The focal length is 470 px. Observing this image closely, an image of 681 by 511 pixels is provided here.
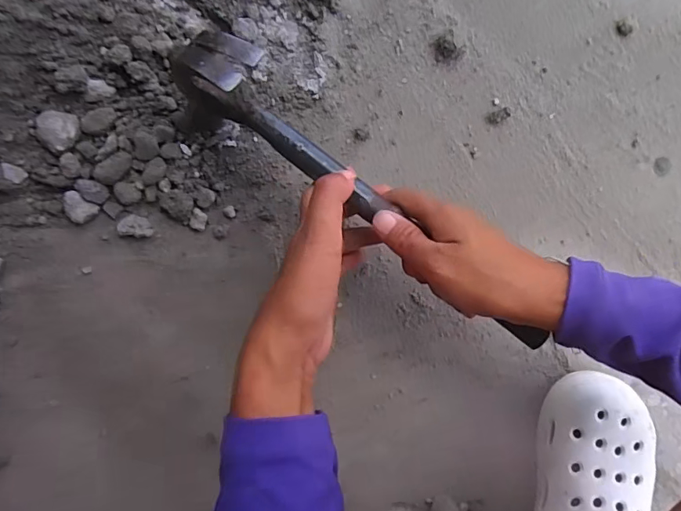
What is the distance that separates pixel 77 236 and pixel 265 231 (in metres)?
0.146

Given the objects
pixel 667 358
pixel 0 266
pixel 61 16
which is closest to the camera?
pixel 667 358

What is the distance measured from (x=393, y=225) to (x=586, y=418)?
0.238 meters

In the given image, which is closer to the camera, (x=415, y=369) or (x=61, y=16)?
(x=61, y=16)

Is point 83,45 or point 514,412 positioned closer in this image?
point 83,45

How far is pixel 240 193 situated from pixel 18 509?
0.335m

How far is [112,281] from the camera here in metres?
0.403

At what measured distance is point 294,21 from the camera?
386 millimetres

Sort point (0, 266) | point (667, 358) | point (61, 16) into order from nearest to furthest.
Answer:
1. point (667, 358)
2. point (61, 16)
3. point (0, 266)

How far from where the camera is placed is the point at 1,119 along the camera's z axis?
1.184 feet

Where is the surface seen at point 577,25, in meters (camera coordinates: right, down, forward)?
(0.204, -0.198, 0.386)

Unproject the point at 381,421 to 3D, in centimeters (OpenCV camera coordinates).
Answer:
(3.8, 15.0, 42.1)

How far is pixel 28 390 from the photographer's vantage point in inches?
16.27

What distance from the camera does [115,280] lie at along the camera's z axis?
1.322ft

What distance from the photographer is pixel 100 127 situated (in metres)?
0.378

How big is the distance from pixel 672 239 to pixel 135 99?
479 millimetres

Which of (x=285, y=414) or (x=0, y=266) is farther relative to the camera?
(x=0, y=266)

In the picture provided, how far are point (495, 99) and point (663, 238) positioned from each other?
0.663 feet

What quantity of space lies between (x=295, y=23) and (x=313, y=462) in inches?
12.91

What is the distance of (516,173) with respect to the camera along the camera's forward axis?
399 millimetres

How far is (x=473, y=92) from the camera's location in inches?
15.41

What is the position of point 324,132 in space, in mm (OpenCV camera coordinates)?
(-12, -103, 393)

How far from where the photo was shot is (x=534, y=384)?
0.419 metres
